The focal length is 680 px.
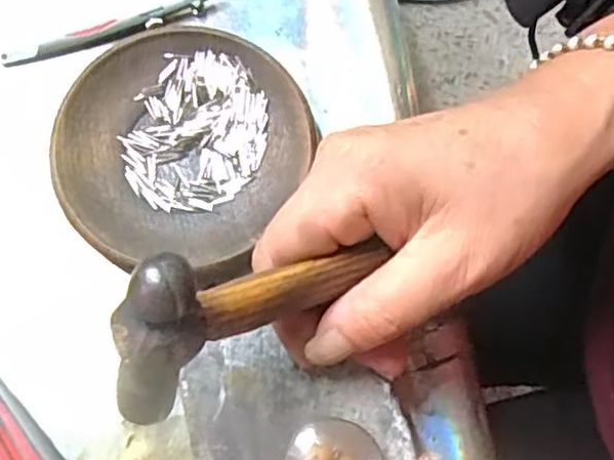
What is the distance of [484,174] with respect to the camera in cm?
20.9

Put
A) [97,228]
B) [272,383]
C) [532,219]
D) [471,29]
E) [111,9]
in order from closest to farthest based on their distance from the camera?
1. [532,219]
2. [272,383]
3. [97,228]
4. [111,9]
5. [471,29]

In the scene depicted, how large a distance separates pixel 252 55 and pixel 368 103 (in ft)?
0.194

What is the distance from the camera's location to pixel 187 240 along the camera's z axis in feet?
0.967

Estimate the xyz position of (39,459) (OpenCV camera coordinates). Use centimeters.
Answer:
(-10.8, 9.3, 27.1)

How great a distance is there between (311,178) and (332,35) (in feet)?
0.455

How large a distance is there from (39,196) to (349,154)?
16.3 centimetres

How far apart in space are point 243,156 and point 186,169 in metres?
0.027

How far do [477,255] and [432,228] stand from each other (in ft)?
0.052

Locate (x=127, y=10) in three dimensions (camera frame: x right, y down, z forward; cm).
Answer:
(-8.6, -10.5, 32.3)

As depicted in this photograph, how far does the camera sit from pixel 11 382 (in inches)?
11.05

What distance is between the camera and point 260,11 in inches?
13.05

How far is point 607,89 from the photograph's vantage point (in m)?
0.229

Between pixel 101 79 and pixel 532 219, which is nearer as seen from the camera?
pixel 532 219

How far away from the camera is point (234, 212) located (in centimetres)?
30.0

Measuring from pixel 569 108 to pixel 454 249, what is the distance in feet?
0.203

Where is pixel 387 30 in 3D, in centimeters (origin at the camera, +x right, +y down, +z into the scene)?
(4.0, -9.8, 33.9)

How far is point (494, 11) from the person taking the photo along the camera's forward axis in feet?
3.082

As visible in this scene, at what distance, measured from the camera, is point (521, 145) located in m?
0.213

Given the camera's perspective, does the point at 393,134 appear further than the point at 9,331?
No

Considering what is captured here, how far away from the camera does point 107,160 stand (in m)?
0.303

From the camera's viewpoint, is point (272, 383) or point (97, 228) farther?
point (97, 228)

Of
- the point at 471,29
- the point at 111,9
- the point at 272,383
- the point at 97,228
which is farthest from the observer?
the point at 471,29
